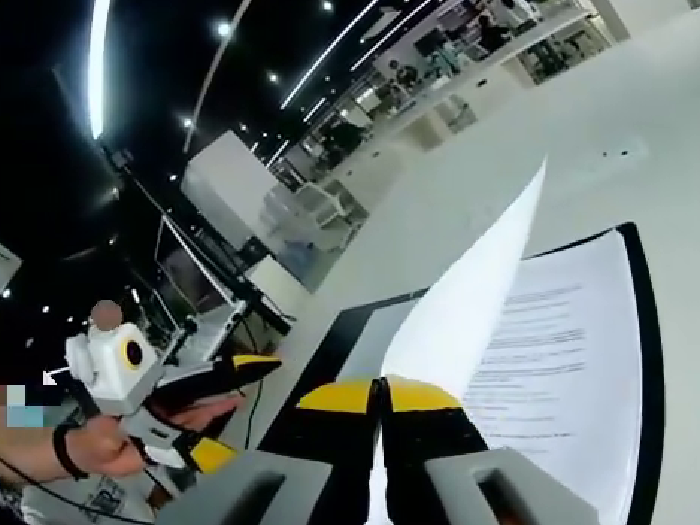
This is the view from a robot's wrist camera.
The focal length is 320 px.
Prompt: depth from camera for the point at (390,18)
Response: about 445.5cm

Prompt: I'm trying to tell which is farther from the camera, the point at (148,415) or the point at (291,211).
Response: the point at (291,211)

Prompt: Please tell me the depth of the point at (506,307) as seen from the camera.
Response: about 26.9cm

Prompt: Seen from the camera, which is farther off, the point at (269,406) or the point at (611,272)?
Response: the point at (269,406)

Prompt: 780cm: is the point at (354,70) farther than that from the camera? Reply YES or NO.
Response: NO

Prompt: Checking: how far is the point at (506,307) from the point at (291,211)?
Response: about 374.7cm

